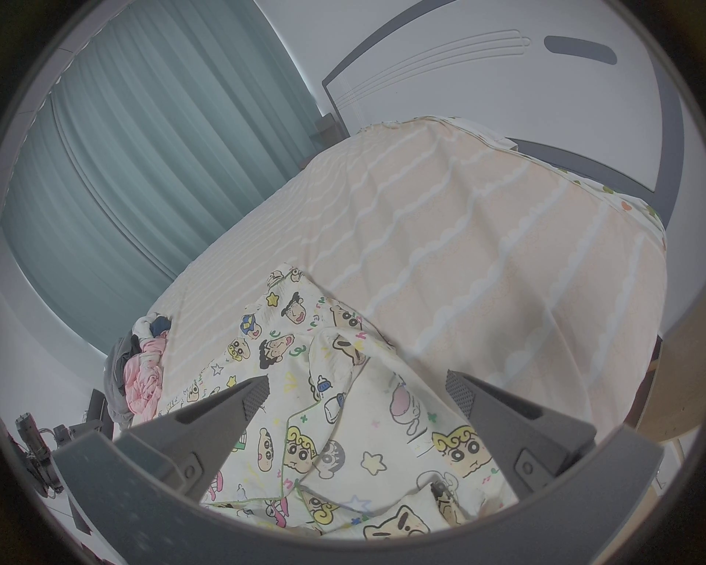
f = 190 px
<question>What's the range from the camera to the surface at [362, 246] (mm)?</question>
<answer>307</answer>
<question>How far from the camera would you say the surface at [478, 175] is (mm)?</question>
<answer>238</answer>
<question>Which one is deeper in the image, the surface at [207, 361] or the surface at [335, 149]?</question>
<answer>surface at [335, 149]</answer>
